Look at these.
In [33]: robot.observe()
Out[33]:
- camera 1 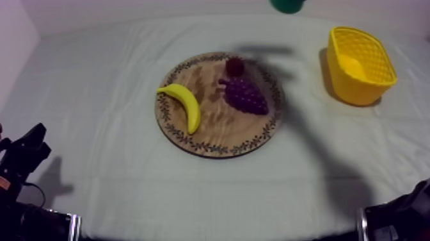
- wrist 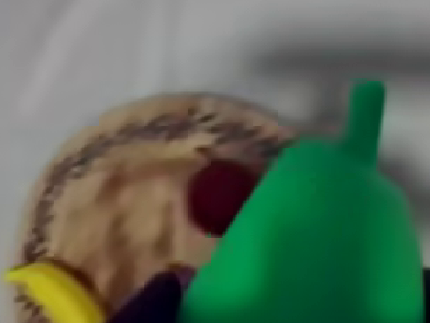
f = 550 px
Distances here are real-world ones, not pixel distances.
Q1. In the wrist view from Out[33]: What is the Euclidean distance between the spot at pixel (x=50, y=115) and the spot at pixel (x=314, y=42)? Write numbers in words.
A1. Nine inches.

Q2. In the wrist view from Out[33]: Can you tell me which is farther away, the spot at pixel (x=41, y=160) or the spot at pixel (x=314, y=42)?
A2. The spot at pixel (x=41, y=160).

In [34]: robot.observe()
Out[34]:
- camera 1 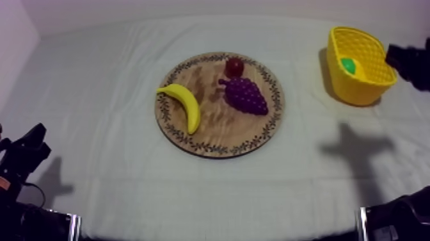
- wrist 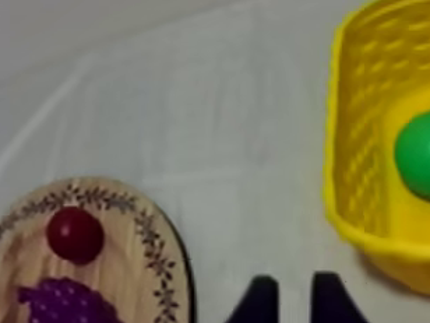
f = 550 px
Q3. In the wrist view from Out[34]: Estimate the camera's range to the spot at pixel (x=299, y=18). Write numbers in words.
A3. Twenty-two inches.

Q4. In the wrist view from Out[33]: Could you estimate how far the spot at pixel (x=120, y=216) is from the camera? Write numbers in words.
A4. Seventeen inches.

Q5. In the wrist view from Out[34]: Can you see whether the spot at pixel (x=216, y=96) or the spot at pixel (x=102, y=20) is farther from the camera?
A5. The spot at pixel (x=102, y=20).

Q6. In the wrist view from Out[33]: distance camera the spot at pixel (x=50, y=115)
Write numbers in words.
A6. Eighteen inches.

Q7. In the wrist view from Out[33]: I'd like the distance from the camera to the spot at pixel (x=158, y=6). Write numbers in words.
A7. Seventeen inches.

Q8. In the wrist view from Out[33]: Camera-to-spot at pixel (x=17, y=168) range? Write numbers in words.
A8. Eighteen inches.

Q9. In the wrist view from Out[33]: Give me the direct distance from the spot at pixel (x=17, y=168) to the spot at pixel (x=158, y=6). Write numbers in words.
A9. Seven inches.

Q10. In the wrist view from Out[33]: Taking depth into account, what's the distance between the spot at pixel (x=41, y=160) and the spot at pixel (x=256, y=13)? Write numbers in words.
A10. Nine inches.

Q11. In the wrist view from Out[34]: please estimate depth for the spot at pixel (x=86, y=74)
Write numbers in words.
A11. Twenty-six inches.

